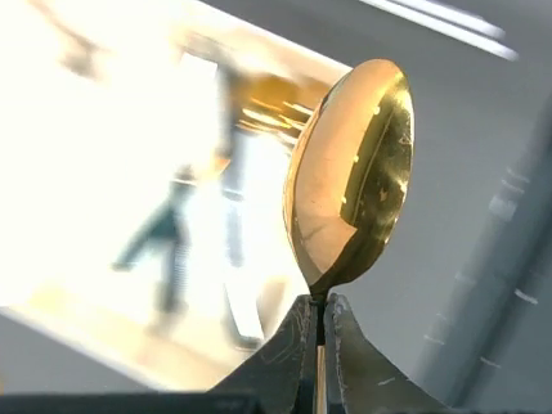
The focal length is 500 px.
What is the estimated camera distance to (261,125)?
0.376 metres

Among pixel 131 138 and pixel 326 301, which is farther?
pixel 131 138

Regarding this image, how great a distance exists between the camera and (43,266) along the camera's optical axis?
1.336ft

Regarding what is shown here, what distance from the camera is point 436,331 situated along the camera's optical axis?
35.0cm

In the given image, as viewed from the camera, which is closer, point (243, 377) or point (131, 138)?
point (243, 377)

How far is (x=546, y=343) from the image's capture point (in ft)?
1.093

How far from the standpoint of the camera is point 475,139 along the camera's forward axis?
35.3 centimetres

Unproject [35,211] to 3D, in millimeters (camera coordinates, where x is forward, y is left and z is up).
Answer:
(414, 190, -4)

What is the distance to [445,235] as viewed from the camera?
0.353 metres

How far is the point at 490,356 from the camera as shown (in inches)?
13.55

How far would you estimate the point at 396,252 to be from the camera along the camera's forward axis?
1.177ft

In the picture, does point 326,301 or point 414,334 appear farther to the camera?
point 414,334

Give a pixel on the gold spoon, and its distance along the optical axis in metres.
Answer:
(351, 171), 0.121 metres

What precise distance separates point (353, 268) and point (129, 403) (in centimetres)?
9.7

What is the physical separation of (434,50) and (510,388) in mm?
249

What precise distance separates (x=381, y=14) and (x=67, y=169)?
10.53 inches

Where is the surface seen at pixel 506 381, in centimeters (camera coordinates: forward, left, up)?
(33.8, -16.4, -12.4)

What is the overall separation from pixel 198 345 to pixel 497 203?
9.55 inches
